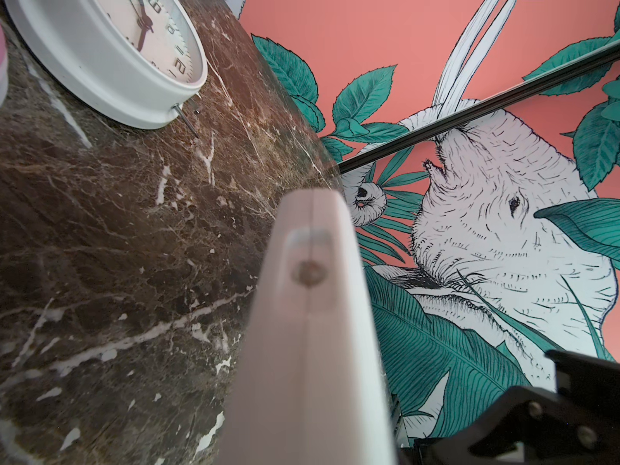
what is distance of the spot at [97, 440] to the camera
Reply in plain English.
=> The depth of the spot at [97, 440] is 14.3 cm.
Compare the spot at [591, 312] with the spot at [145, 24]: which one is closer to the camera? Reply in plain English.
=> Measured from the camera, the closer of the spot at [591, 312] and the spot at [145, 24] is the spot at [145, 24].
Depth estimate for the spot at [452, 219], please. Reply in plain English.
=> The image puts the spot at [452, 219] at a depth of 80.9 cm.
